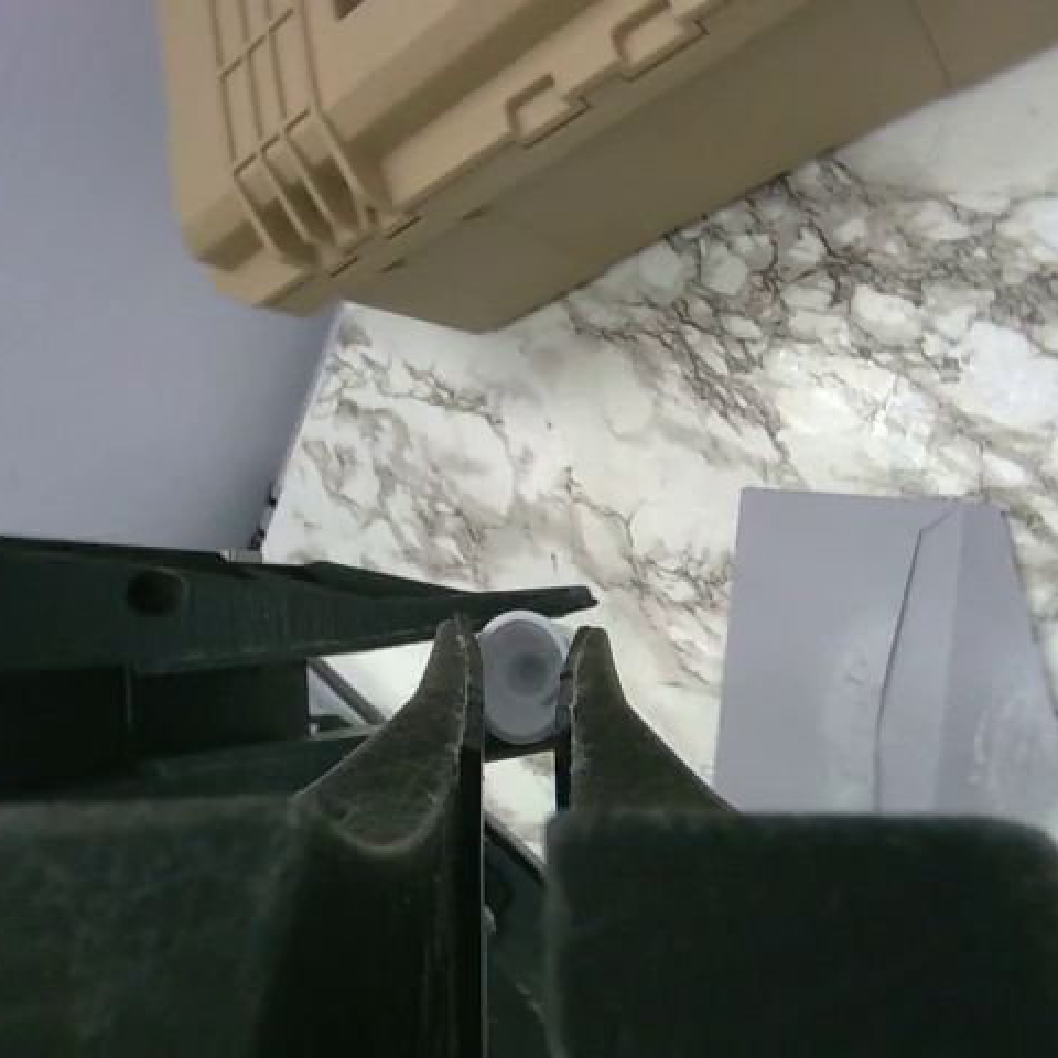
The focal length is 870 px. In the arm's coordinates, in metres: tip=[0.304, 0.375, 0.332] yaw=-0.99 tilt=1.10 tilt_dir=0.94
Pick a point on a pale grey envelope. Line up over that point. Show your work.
Pale grey envelope: at (884, 688)
Going straight down, the gripper lands at: (948, 636)
Error right in the picture ≈ -0.031 m
Error up in the picture ≈ -0.024 m
Picture right, in the arm's axes = (cos(yaw), sin(yaw)) = (cos(-0.99), sin(-0.99)) = (0.549, -0.836)
Picture up, in the arm's axes = (-sin(yaw), cos(yaw)) = (0.836, 0.549)
Move = error right × picture right + error up × picture up = -0.031 × (0.549, -0.836) + (-0.024) × (0.836, 0.549) = (-0.037, 0.013) m
Target = tip + move = (0.304, 0.375) + (-0.037, 0.013) = (0.267, 0.388) m
Length of the move = √((-0.037)² + 0.013²) = 0.039 m
Lined up before moving (within 0.02 m)? 0.039 ≥ 0.02, so no
